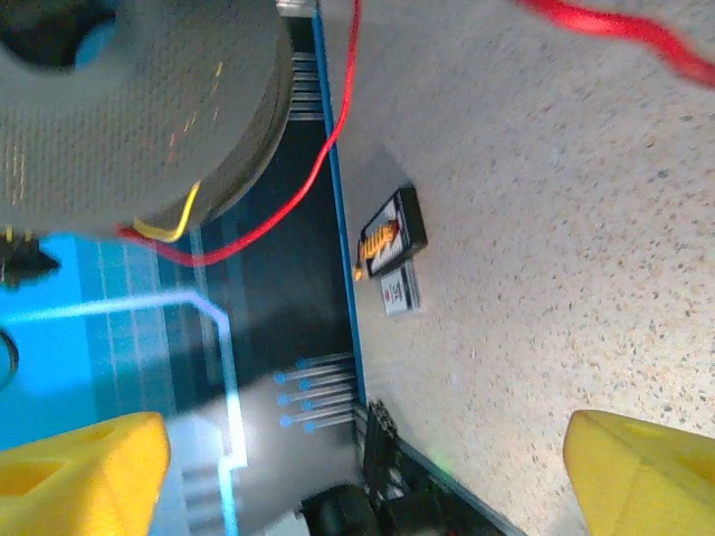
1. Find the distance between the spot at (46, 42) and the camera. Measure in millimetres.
199
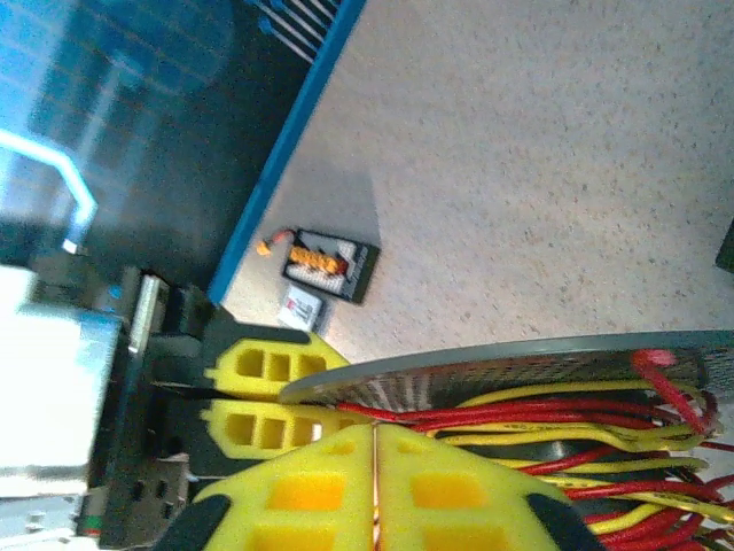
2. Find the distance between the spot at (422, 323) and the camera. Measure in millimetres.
432
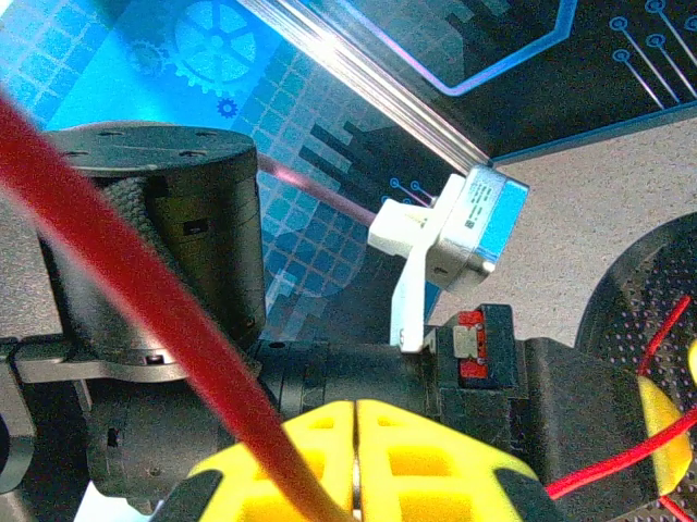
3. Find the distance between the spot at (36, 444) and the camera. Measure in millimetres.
113
